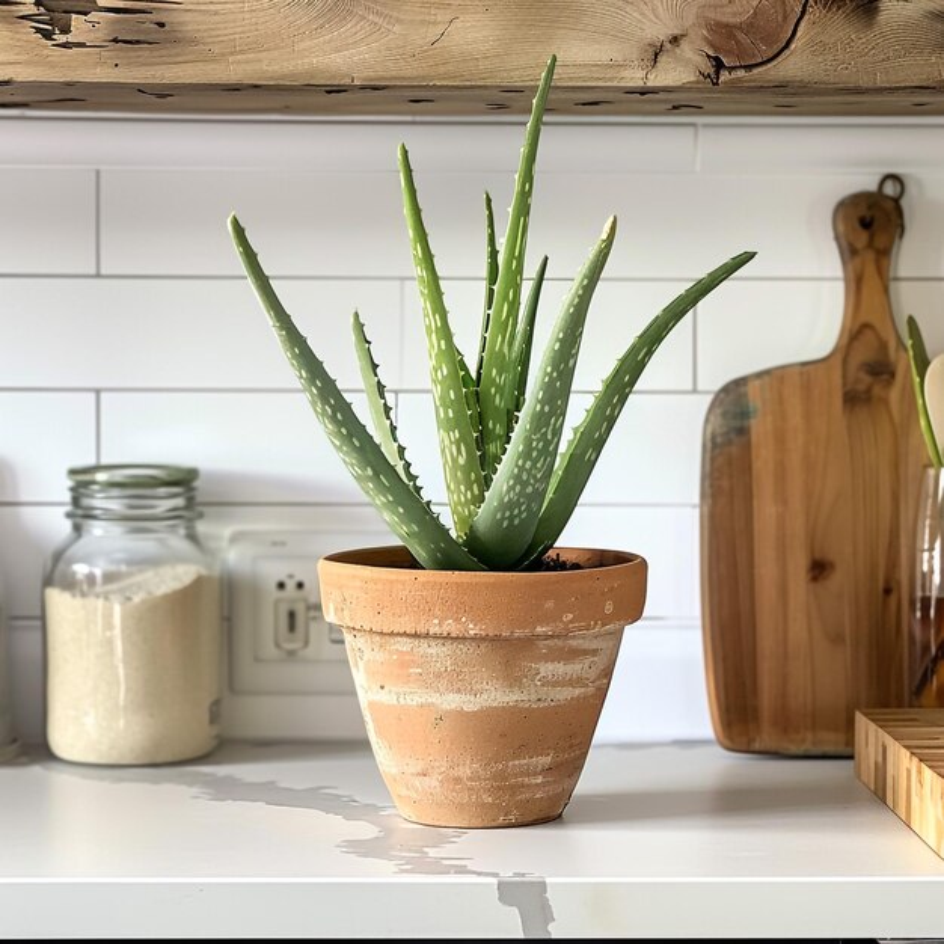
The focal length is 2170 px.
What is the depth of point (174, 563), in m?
1.369
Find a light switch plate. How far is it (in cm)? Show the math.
Pixel: (285, 596)
Edges: (284, 694), (287, 531)
Size in the image = √((287 - 284)² + (694 - 531)²) = 163 px
Physical size ≈ 10.8 cm
Distance = focal length × physical size / size in the image = 2170 × 10.8 / 163 = 143.8 cm
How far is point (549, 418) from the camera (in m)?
1.158
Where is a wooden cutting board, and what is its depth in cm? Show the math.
Pixel: (815, 521)
Edges: (778, 751), (887, 177)
Size in the image = √((887 - 778)² + (751 - 177)²) = 584 px
Physical size ≈ 38.1 cm
Distance = focal length × physical size / size in the image = 2170 × 38.1 / 584 = 141.6 cm
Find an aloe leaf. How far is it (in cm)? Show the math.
Pixel: (508, 294)
Edges: (487, 472), (554, 56)
Size in the image = √((554 - 487)² + (472 - 56)²) = 421 px
Physical size ≈ 23.8 cm
Distance = focal length × physical size / size in the image = 2170 × 23.8 / 421 = 122.7 cm
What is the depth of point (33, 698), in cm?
144.3
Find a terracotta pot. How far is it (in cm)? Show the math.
Pixel: (481, 677)
Edges: (355, 674), (608, 680)
Size in the image = √((608 - 355)² + (680 - 674)²) = 253 px
Physical size ≈ 14.0 cm
Distance = focal length × physical size / size in the image = 2170 × 14.0 / 253 = 120.1 cm
